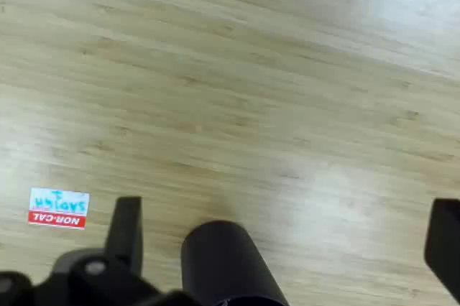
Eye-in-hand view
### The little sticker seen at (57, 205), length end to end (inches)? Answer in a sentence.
Along its longest axis, the little sticker seen at (57, 205) measures 2 inches.

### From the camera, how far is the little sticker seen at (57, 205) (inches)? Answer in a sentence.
In camera coordinates, the little sticker seen at (57, 205) has a depth of 19 inches.

